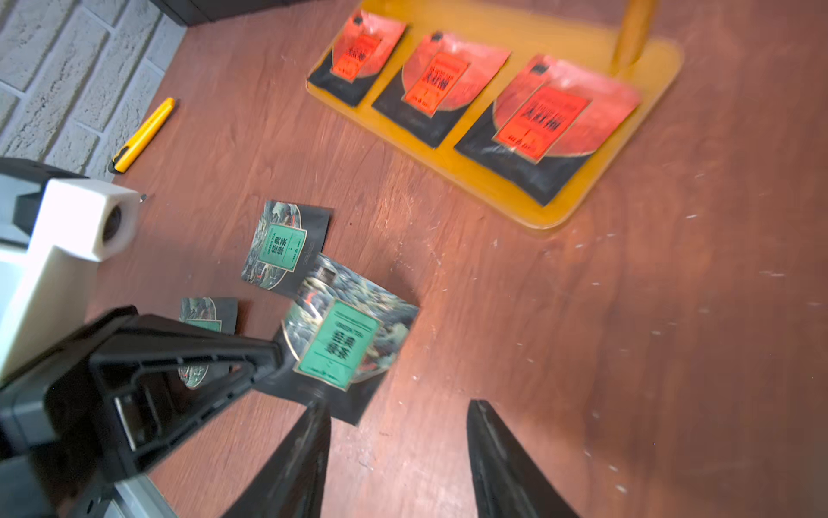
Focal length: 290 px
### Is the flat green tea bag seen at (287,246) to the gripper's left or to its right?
left

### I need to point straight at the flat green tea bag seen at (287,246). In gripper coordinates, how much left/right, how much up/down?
0.106 m to the left, then 0.027 m down

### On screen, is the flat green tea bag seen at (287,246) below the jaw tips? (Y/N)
N

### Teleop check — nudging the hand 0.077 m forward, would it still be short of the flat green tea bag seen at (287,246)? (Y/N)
Y

